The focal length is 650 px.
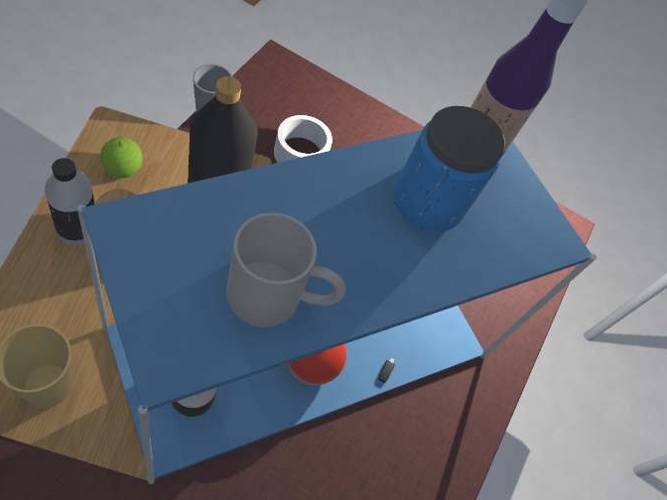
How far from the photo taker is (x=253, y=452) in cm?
86.0

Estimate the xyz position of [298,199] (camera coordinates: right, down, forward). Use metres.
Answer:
(-0.039, -0.055, 0.707)

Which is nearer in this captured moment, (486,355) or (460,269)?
(460,269)

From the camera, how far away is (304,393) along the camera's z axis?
905 mm

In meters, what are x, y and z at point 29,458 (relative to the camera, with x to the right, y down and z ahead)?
(-0.384, 0.264, 0.794)

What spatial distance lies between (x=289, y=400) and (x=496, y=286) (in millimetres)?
348

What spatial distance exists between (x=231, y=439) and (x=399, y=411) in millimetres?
245

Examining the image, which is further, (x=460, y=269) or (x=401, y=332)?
(x=401, y=332)

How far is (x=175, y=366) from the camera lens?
0.581 meters

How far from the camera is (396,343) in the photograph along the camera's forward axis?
977mm

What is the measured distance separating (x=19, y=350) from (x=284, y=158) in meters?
0.519

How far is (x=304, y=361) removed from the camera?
859 millimetres

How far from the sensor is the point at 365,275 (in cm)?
67.6

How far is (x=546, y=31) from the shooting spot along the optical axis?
61.9 cm

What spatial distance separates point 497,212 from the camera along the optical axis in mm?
757

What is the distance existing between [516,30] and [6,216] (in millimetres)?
2004

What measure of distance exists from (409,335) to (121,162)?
51.8 cm

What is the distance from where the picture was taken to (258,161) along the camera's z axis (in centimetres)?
111.1

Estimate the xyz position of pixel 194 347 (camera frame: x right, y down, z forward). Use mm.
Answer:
(-130, 91, 594)

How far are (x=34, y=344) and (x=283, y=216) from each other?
1.414 ft
